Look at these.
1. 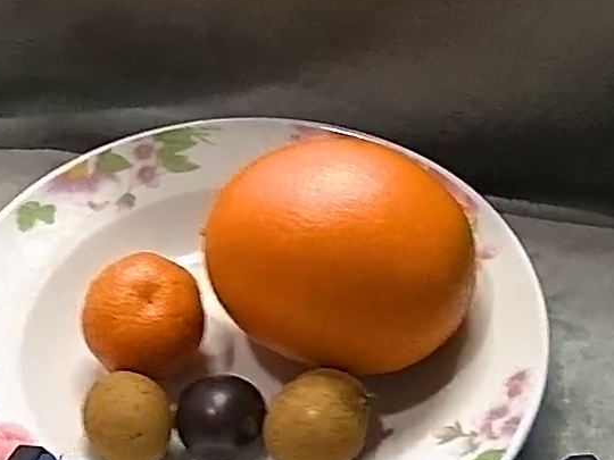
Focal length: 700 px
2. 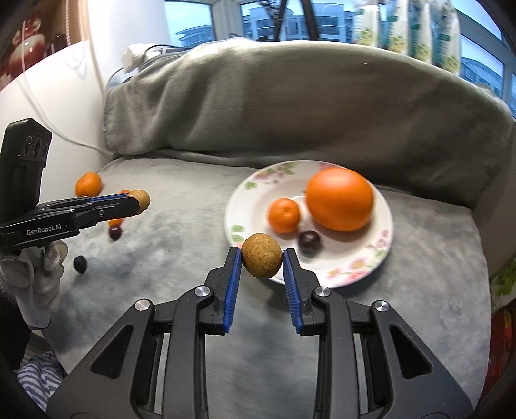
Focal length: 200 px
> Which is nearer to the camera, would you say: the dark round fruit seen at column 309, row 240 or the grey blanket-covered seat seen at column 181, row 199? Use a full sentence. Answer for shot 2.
Measured from the camera, the closer of the dark round fruit seen at column 309, row 240 and the grey blanket-covered seat seen at column 181, row 199 is the dark round fruit.
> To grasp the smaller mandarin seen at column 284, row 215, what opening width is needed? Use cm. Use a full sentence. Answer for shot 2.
The span of the smaller mandarin seen at column 284, row 215 from edge to edge is 3.4 cm.
